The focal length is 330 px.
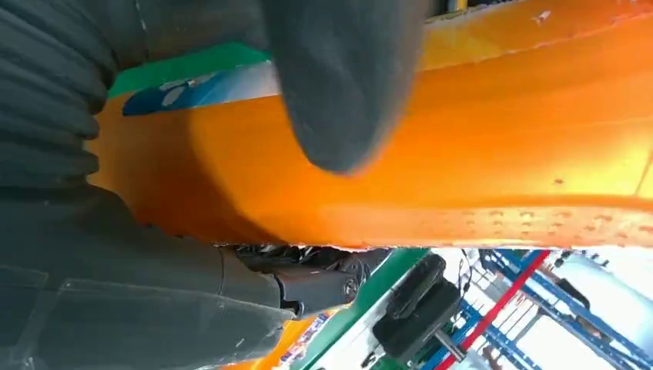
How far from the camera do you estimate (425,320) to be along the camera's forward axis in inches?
34.21

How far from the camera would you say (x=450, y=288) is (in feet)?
2.923

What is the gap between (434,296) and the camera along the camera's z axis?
879 mm

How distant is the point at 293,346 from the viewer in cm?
44.6

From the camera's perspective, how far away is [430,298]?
34.65 inches
